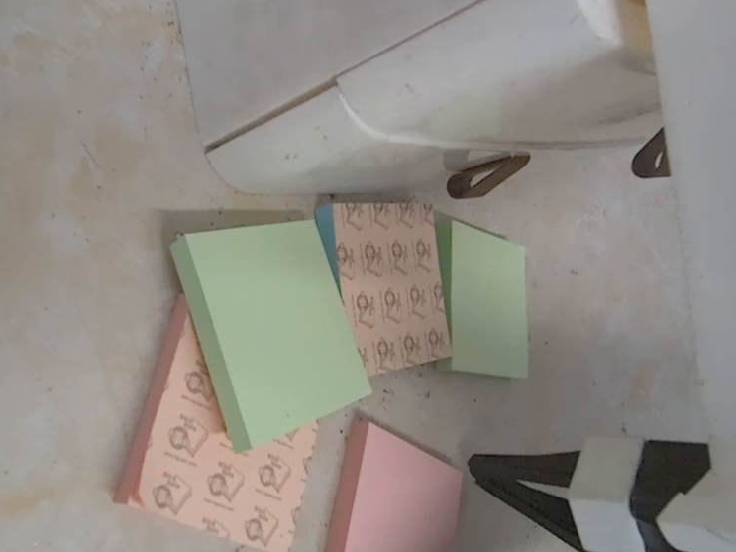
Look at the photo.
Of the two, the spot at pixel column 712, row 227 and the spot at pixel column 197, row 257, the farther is the spot at pixel column 197, row 257.
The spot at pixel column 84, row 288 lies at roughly 22.0 centimeters from the camera.
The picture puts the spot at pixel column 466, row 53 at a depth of 19.3 centimeters.
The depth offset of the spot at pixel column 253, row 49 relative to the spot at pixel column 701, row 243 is 6.0 centimeters.
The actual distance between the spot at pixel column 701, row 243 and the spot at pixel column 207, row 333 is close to 15.5 centimeters.
